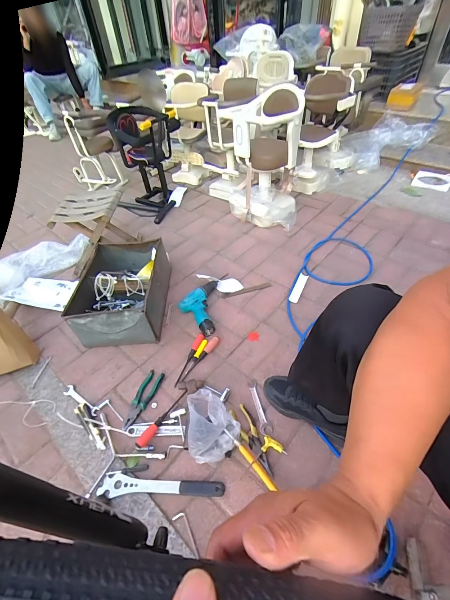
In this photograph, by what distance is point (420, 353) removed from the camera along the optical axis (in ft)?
0.89

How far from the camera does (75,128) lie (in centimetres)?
159.6

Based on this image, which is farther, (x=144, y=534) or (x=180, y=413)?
(x=180, y=413)

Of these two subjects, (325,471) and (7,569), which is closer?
(7,569)

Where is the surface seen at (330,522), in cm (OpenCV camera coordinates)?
(7.4, 15.6, 19.9)

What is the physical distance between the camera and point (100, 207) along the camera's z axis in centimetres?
117.8

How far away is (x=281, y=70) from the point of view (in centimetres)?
166.6

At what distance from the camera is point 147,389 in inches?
34.11

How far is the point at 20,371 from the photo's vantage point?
951 millimetres

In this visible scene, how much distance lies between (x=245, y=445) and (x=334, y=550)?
0.57 m

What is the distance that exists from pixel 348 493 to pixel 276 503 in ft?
0.20

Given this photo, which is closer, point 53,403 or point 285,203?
point 53,403

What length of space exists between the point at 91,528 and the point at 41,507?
0.247ft

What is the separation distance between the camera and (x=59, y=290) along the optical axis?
1.18m

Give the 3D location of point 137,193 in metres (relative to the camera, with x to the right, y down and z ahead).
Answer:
(-0.558, -0.675, 1.807)

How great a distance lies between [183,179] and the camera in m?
1.85

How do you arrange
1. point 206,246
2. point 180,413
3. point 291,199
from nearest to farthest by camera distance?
point 180,413 < point 206,246 < point 291,199

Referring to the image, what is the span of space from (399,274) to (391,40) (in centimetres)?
145.6

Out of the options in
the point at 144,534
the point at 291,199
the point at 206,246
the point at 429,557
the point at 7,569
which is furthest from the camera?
the point at 291,199

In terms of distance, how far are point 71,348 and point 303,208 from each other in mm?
1273

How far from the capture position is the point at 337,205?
151.7 centimetres

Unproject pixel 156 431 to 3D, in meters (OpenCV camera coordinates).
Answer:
(-0.185, 0.358, 0.774)

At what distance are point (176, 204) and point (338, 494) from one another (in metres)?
1.59
